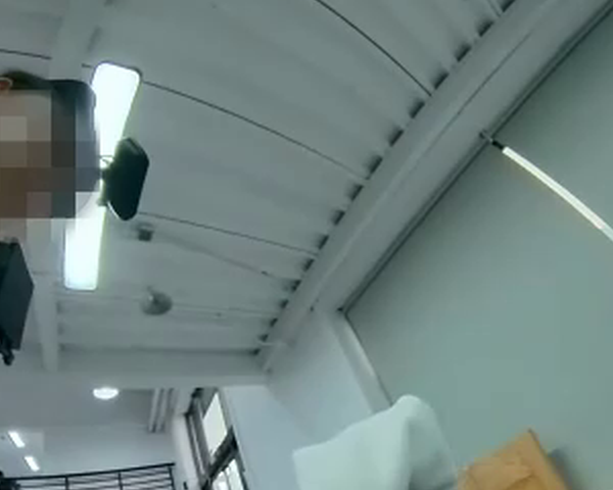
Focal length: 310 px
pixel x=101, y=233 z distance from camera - 163 centimetres
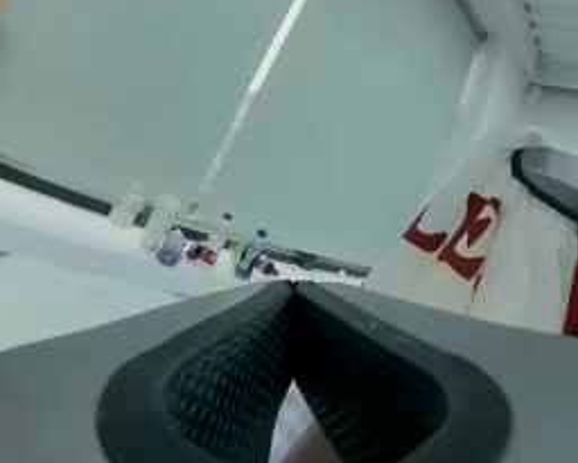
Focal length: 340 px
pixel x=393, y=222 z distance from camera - 255 centimetres
